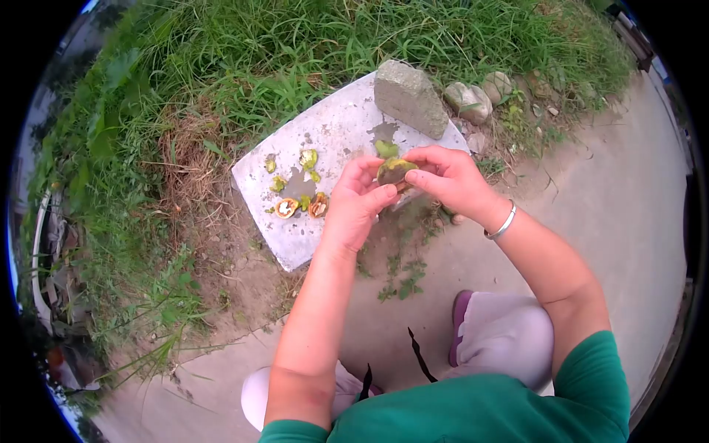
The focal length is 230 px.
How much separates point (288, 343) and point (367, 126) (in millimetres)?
375

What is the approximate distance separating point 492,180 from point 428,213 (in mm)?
238

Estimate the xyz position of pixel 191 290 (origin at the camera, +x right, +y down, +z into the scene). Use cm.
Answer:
(-58.1, 23.1, 63.2)

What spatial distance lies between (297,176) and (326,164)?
0.058 meters

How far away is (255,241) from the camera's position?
0.613 metres

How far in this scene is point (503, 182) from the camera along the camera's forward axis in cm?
57.3

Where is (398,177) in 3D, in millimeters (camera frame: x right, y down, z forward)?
(50, -57, 255)

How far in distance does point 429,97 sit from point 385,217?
34.3 centimetres

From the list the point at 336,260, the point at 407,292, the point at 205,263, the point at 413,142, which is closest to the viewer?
the point at 336,260

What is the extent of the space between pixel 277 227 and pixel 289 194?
6.4cm

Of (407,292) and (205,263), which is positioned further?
(205,263)

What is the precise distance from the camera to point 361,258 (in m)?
0.602

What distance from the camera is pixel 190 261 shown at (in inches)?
23.47

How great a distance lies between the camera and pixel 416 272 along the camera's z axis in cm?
55.8

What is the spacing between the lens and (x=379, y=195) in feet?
0.853

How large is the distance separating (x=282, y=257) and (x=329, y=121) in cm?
27.1

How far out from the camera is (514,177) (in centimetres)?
56.4

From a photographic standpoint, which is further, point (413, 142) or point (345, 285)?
point (413, 142)

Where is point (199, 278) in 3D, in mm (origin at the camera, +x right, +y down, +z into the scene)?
(-522, 175, 618)

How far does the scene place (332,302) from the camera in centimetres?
26.8

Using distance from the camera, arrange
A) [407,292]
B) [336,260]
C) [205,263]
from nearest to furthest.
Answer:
1. [336,260]
2. [407,292]
3. [205,263]

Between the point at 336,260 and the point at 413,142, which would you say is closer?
the point at 336,260

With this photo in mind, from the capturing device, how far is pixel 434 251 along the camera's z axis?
1.899 ft
